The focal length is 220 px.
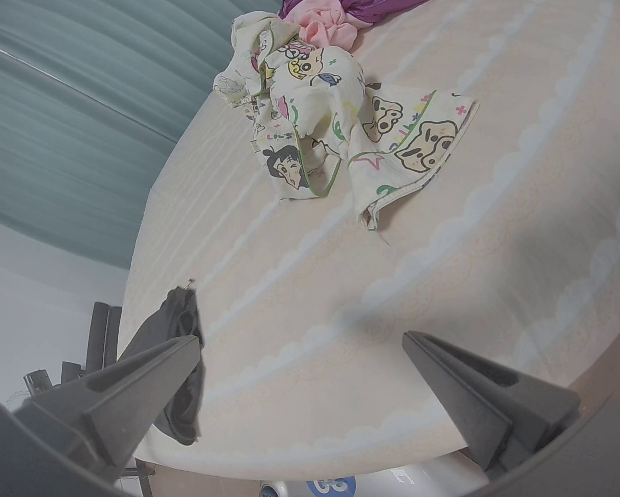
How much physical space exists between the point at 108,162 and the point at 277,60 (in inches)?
74.38

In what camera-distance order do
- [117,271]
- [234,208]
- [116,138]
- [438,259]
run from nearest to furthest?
[438,259] → [234,208] → [116,138] → [117,271]

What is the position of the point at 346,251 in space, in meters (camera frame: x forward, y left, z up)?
(0.170, -0.028, -0.003)

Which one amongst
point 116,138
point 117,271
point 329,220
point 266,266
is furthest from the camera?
point 117,271

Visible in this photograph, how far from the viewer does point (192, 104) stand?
1.208 meters

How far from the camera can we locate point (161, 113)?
1.162m

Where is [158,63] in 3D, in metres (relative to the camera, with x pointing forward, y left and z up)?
(0.920, 0.940, 1.142)

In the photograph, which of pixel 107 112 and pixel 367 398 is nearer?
pixel 367 398

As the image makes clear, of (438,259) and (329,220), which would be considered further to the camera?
(329,220)

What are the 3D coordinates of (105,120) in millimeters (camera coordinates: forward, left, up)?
(1005, 1413, 858)

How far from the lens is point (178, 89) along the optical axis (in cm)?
109.4

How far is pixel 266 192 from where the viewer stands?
267 millimetres

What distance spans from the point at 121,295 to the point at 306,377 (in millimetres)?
2632

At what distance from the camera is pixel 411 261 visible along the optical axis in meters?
0.135

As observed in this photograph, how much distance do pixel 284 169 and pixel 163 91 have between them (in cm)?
159.4

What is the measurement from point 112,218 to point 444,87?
239.0 cm

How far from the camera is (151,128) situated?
3.946 ft

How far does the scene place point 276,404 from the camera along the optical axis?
0.544 ft

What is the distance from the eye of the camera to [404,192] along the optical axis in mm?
136

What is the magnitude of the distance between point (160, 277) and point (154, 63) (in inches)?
56.10

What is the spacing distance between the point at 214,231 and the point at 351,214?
0.240m

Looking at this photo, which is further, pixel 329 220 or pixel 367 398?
pixel 329 220

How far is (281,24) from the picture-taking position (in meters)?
0.162
